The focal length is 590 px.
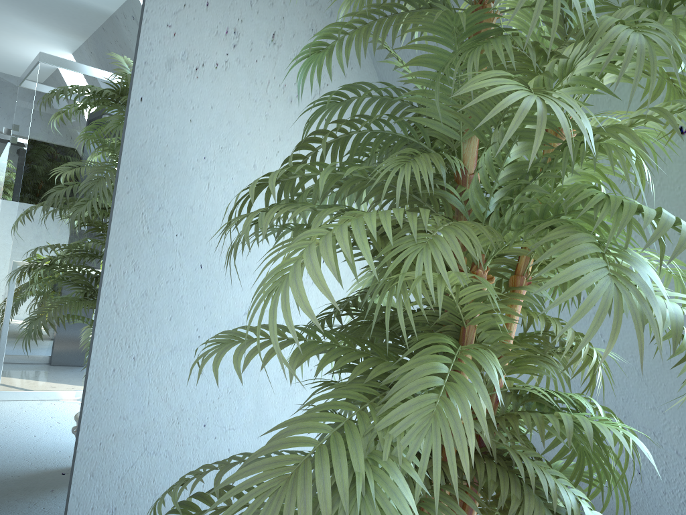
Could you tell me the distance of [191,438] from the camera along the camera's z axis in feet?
6.28

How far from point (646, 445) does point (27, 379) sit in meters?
2.03

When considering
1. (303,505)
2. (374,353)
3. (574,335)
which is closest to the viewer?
(303,505)

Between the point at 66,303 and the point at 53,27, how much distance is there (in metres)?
0.75

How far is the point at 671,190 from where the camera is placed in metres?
1.56

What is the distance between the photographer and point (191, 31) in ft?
5.89

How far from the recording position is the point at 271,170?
199cm

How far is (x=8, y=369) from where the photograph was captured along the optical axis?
161 centimetres

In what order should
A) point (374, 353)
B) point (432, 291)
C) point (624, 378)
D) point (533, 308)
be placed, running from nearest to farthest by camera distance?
point (432, 291)
point (374, 353)
point (533, 308)
point (624, 378)

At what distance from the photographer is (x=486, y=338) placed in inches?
39.5

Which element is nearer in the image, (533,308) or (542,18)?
(542,18)

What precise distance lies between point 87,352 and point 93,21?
3.07 ft

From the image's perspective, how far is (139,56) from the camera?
5.63 feet

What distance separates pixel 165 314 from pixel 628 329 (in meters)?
1.46

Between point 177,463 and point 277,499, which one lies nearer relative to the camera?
point 277,499

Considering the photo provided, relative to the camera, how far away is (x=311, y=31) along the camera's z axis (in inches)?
80.0

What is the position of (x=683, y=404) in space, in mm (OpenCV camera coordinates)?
(1083, 468, 1889)

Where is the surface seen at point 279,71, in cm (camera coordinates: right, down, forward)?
(-21, -62, 197)

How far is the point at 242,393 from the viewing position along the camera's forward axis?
2003 millimetres

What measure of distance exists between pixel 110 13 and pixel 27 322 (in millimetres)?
890

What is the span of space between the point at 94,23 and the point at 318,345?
127 centimetres

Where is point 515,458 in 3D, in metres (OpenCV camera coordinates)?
(0.27, 0.31, 0.93)
